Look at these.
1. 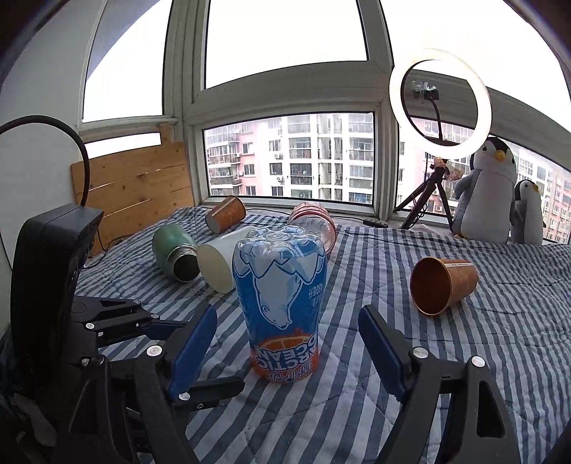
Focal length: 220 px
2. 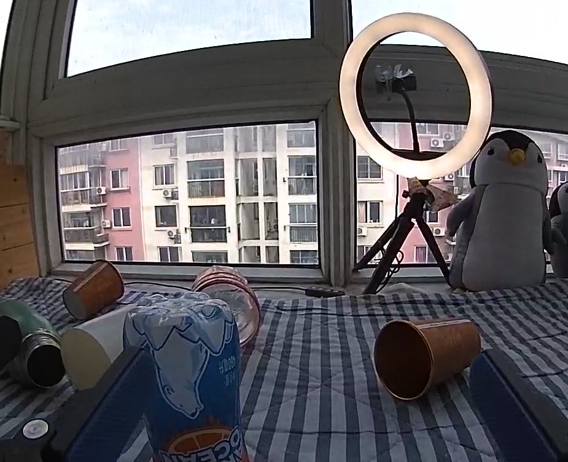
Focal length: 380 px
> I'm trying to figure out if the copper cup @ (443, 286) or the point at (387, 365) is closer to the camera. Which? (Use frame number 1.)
point at (387, 365)
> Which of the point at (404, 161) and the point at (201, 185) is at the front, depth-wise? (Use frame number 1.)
point at (404, 161)
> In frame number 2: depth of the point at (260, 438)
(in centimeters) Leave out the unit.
26.4
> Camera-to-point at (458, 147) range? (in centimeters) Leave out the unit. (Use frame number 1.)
32.9
